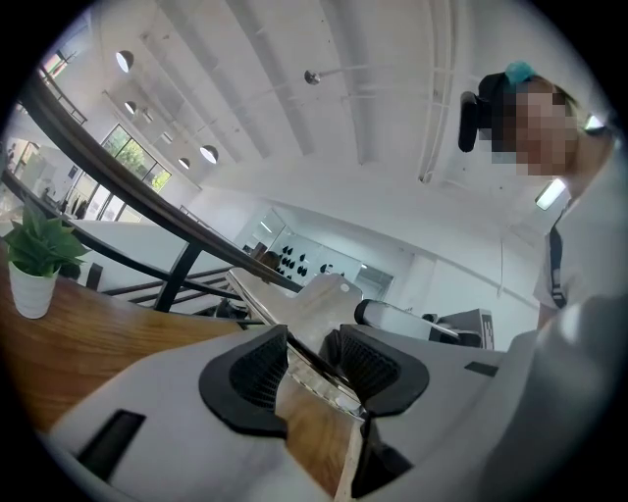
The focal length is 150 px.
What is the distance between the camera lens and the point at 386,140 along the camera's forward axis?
211.9 cm

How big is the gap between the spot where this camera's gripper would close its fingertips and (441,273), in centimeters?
219.7

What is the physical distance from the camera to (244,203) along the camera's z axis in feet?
12.030

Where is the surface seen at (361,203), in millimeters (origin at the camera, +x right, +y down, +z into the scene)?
(770, -812, 2328)

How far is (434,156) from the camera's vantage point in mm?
1627

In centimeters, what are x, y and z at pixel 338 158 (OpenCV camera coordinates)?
(52.2, -213.9, 301.7)

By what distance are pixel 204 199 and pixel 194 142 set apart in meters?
2.303

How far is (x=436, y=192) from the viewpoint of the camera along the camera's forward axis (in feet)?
6.590

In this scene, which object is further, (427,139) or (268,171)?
(268,171)

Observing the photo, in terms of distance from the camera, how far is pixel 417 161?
2.077 m

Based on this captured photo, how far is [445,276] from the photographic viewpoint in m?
1.542

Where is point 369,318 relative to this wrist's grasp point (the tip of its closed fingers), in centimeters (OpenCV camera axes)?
(3.6, 0.0, 0.1)

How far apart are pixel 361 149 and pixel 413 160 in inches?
38.43

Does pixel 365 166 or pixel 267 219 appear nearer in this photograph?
pixel 365 166

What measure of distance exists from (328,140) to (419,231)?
8.667 ft

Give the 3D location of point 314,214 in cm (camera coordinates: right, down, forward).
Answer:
(-0.9, -68.9, 261.9)

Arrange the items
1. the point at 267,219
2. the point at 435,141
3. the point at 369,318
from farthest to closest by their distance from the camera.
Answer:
the point at 267,219 > the point at 435,141 > the point at 369,318

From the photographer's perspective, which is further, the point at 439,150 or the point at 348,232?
the point at 348,232

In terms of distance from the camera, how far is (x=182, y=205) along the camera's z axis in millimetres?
4749

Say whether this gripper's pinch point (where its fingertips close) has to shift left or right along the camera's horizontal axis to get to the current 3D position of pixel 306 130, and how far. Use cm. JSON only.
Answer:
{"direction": "left", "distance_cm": 19.7}

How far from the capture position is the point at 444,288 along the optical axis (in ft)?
4.889

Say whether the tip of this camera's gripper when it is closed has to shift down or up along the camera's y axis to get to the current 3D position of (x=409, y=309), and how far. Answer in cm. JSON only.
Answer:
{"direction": "down", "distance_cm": 84.2}

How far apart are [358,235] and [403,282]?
1.787 meters

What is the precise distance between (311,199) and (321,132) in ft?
5.301

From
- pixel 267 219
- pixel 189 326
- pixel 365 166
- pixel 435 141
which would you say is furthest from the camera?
pixel 267 219

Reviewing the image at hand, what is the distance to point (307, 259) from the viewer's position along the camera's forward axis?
447.2 cm

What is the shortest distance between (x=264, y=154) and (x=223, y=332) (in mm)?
4901
